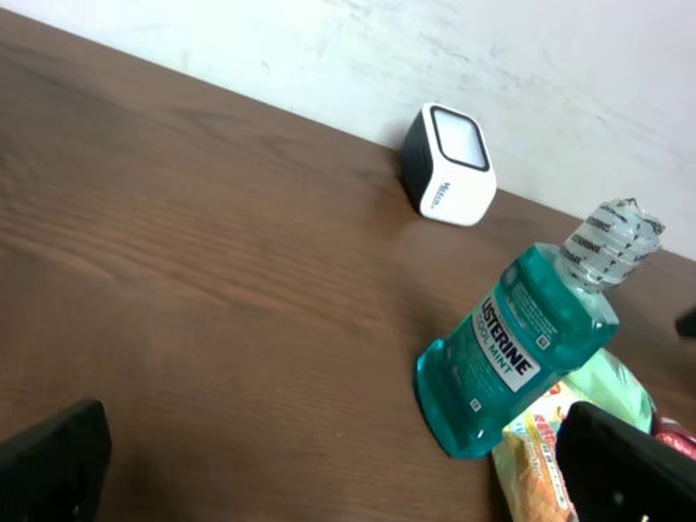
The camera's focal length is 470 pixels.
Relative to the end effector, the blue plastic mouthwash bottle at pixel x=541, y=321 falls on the right.
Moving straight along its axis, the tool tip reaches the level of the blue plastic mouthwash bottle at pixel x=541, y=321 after 5.3 inches.
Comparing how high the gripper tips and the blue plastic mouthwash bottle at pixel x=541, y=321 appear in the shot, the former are lower.
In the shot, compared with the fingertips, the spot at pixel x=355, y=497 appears lower.
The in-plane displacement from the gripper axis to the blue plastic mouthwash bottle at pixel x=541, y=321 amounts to 4.3 inches right and 2.4 inches down.
